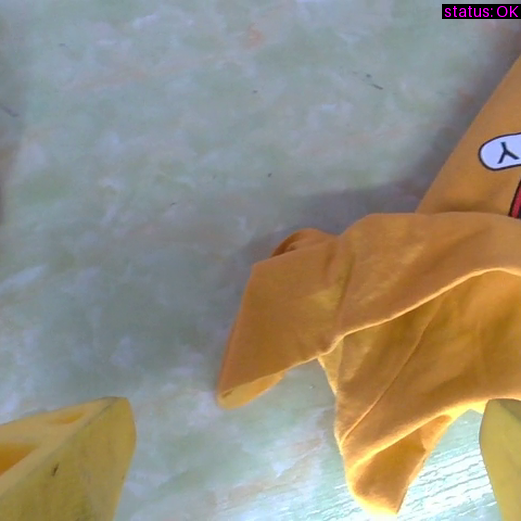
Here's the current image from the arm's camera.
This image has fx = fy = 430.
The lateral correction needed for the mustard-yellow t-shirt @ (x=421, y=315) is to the right.
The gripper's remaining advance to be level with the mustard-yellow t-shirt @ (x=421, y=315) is 6.2 cm.
